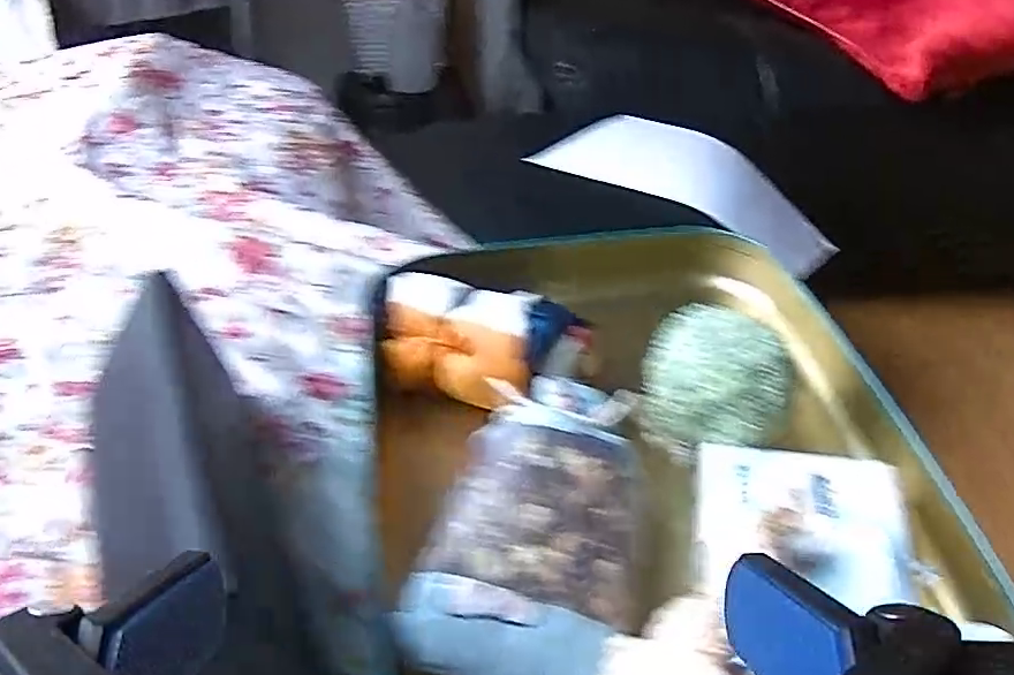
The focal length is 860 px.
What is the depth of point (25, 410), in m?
0.327
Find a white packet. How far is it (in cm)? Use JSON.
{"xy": [806, 505], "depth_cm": 26.8}
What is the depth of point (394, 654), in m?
0.230
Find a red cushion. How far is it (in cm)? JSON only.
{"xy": [909, 4], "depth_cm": 91.6}
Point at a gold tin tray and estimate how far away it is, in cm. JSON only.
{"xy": [832, 377], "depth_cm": 34.2}
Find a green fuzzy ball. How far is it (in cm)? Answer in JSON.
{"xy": [719, 372], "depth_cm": 30.9}
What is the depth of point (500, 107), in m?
1.095
